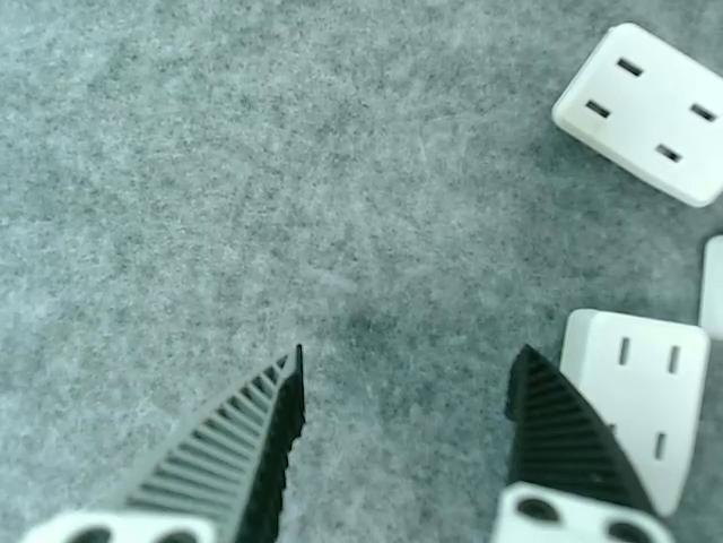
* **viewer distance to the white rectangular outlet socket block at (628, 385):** 129 mm
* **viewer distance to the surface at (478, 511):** 145 mm
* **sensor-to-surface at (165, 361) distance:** 151 mm
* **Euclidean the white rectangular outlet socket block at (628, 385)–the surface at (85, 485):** 152 mm
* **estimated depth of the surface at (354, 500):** 146 mm
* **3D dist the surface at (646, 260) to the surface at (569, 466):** 94 mm
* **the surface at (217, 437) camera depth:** 91 mm
